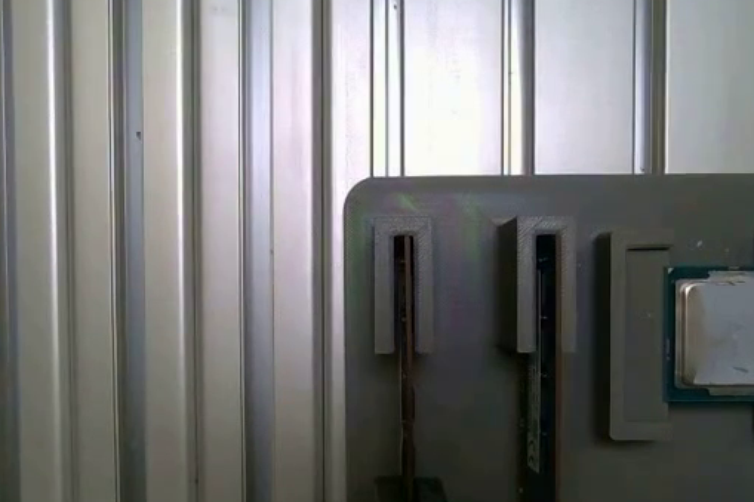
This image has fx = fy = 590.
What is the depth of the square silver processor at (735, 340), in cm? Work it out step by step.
Physical size ≈ 3.3 cm
Edge pixels: (735, 271), (735, 394)
Size in pixels = 394 - 271 = 123 px
Distance from the camera = focal length · physical size / size in pixels = 590 · 3.3 / 123 = 15.8 cm
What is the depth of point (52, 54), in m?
0.177
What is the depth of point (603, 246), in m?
0.162
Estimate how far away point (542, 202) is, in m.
0.167
